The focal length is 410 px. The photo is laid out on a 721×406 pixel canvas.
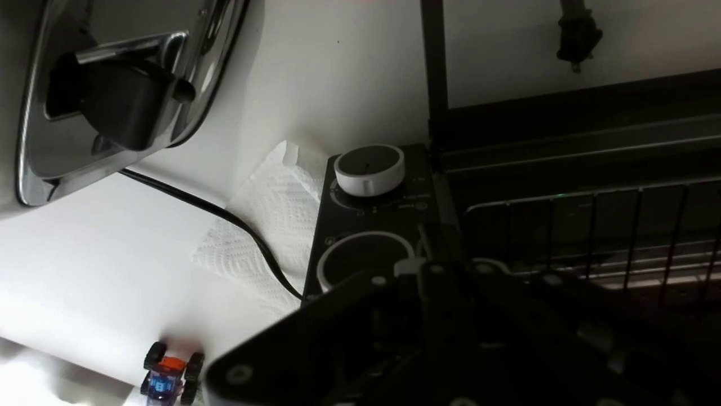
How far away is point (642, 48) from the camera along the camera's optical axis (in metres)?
0.27

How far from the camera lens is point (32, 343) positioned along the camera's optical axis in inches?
17.29

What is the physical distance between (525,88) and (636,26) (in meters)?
0.07

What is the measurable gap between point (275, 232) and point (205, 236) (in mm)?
62

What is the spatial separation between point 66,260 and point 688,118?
50.6 centimetres

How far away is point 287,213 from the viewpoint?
34.1 centimetres

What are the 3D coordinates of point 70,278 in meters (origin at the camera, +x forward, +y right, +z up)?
(0.393, -0.278, -0.069)

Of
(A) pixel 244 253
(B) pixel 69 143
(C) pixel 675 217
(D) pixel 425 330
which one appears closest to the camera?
(D) pixel 425 330

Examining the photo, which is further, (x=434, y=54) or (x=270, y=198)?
(x=270, y=198)

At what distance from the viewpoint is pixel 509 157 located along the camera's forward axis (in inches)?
10.68

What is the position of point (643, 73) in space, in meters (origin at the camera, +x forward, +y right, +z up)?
(0.274, 0.186, 0.088)

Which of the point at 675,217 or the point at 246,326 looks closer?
the point at 675,217

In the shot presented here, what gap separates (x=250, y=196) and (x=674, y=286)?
303 mm

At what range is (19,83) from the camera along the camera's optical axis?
0.13 meters

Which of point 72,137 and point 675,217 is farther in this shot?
point 675,217

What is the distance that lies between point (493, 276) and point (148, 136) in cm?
14.8

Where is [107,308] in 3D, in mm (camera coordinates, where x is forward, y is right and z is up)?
(409, -253, -102)

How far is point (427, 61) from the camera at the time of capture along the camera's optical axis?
0.25 m

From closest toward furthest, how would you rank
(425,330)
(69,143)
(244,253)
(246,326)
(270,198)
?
(425,330) < (69,143) < (270,198) < (244,253) < (246,326)

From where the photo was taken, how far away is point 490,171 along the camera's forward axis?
10.37 inches

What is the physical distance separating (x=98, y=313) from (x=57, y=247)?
0.262 ft

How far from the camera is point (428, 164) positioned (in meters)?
0.27

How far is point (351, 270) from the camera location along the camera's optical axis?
0.17 metres
